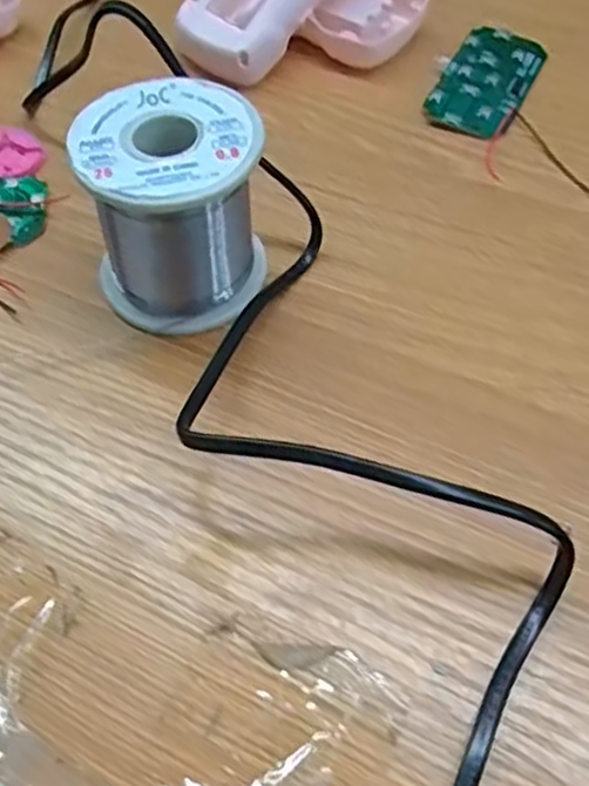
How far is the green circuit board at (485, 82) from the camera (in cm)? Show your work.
Edge pixels: (513, 33), (456, 131)
Physical span ≈ 5.1 cm
Apparent span = √((513 − 456)² + (131 − 33)²) = 113 px
Focal length ≈ 810 px
Distance from the camera = focal length × physical span ÷ apparent span = 810 × 5.1 ÷ 113 = 36.6 cm
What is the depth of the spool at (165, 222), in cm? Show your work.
Edge pixels: (165, 77), (165, 335)
Physical span ≈ 9.1 cm
Apparent span = 335 − 77 = 258 px
Distance from the camera = focal length × physical span ÷ apparent span = 810 × 9.1 ÷ 258 = 28.6 cm
